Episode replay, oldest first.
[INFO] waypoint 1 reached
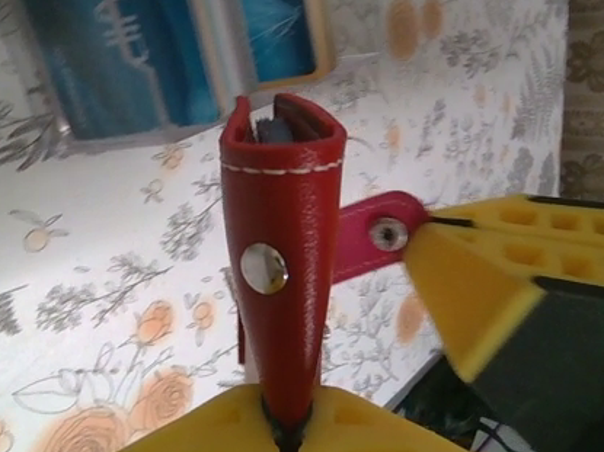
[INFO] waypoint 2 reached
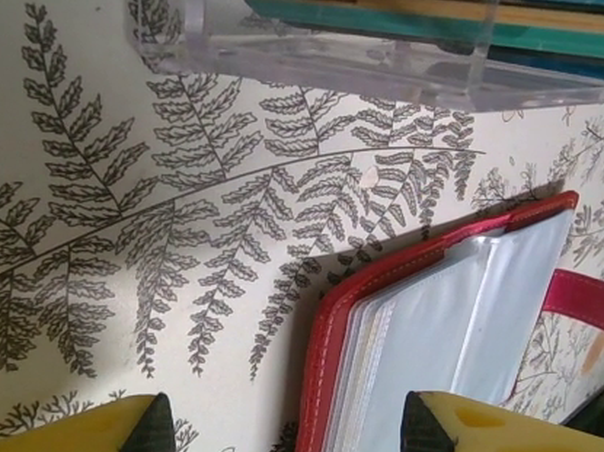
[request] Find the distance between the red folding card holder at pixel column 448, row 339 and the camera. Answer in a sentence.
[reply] The scene depth at the red folding card holder at pixel column 448, row 339 is 182 mm.
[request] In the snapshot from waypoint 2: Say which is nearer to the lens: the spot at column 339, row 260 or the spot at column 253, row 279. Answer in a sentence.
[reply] Comparing the spot at column 339, row 260 with the spot at column 253, row 279, the nearer to the camera is the spot at column 253, row 279.
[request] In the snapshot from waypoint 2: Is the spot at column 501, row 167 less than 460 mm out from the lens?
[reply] yes
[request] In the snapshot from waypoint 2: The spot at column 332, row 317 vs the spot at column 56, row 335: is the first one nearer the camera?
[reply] no
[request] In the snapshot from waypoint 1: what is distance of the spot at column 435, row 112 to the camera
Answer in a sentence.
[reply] The camera sees the spot at column 435, row 112 at a depth of 405 mm.
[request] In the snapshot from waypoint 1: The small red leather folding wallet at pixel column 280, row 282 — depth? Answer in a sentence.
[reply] The depth of the small red leather folding wallet at pixel column 280, row 282 is 72 mm.
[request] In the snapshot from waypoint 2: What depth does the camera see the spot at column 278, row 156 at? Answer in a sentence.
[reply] The estimated depth of the spot at column 278, row 156 from the camera is 113 mm.
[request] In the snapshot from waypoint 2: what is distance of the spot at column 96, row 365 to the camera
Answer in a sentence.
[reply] The estimated depth of the spot at column 96, row 365 from the camera is 99 mm.
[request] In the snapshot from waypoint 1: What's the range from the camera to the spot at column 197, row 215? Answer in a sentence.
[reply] The spot at column 197, row 215 appears at a camera distance of 247 mm.
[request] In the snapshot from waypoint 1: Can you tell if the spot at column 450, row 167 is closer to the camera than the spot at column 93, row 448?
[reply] no
